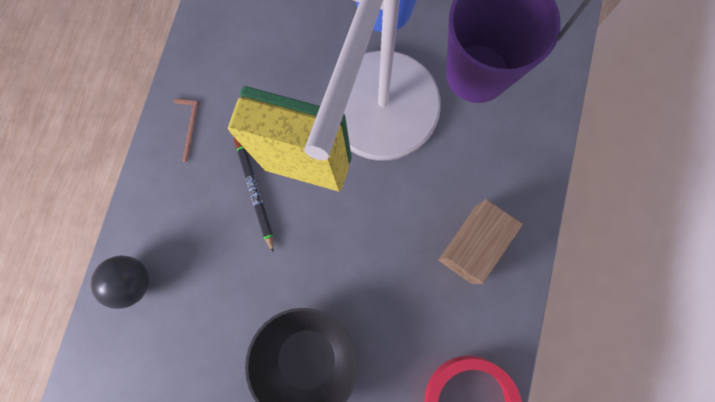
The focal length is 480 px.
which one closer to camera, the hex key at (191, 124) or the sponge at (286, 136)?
sponge
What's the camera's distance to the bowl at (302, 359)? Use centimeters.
52.0
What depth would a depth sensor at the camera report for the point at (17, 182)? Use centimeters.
125.3
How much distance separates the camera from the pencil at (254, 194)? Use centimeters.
54.7
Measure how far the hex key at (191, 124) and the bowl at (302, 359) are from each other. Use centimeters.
30.2
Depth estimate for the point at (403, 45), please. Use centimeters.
58.6
